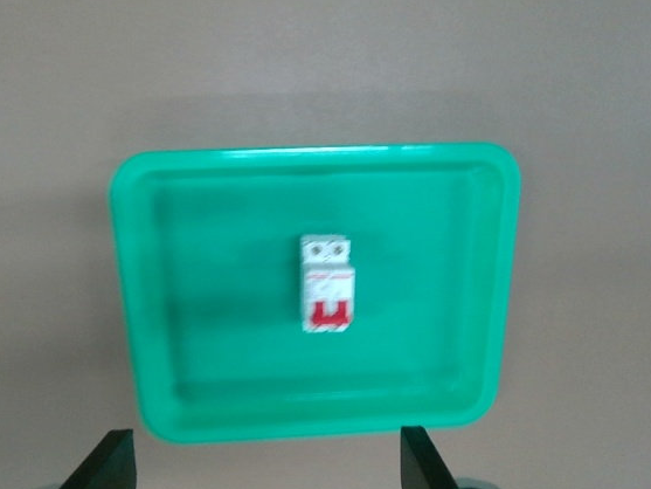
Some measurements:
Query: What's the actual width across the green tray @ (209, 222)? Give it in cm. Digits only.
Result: 33.6
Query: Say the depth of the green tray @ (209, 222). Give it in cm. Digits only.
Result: 39.1
